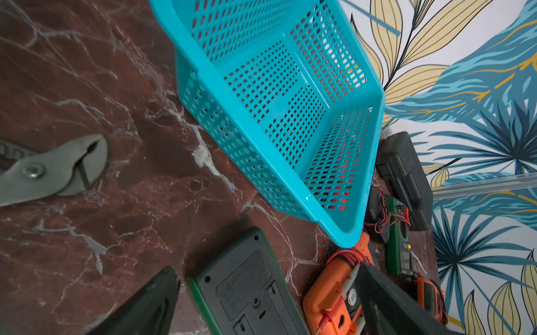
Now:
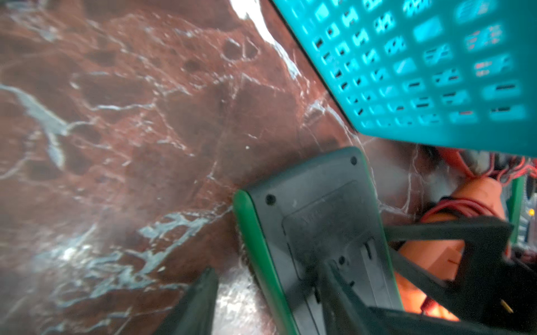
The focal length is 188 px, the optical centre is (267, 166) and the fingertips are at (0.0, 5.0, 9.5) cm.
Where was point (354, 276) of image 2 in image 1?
[265, 307]
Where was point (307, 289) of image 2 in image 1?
[235, 325]
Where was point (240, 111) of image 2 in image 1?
[200, 219]
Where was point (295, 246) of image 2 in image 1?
[225, 301]
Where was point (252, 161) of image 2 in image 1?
[207, 248]
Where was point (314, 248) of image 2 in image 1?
[237, 298]
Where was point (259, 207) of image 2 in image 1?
[201, 286]
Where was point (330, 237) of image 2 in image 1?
[247, 289]
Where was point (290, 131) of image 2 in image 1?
[230, 224]
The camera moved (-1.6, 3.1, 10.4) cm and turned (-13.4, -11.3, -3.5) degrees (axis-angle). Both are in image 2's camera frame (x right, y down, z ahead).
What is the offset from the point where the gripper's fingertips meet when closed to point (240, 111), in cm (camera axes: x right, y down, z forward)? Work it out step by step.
Match in image 1: (200, 219)
Lens distortion: small, but non-square pixels can throw off triangulation
Depth ~ 11.3 cm
Right of the camera ~ -1.7 cm
Down from the camera ~ -3.1 cm
Offset = (right, down, depth) - fingertips = (-1.7, -3.1, 11.3) - (0.0, 5.0, 9.5) = (-1.7, -8.1, 1.8) cm
Would closing now pinch that exact spot? no
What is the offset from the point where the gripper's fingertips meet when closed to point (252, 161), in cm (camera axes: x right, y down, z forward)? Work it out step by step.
Match in image 1: (207, 248)
Lens distortion: small, but non-square pixels can throw off triangulation
Depth ~ 11.6 cm
Right of the camera = (x - centre x) * depth / focal length = (252 - 267) * 11.6 / 188 = -0.9 cm
Down from the camera = (y - centre y) * depth / focal length = (161 - 166) * 11.6 / 188 = -0.3 cm
Offset = (right, down, depth) - fingertips = (-0.9, -0.3, 11.6) - (0.0, 5.0, 9.5) = (-0.9, -5.3, 2.1) cm
Would closing now pinch that exact spot? no
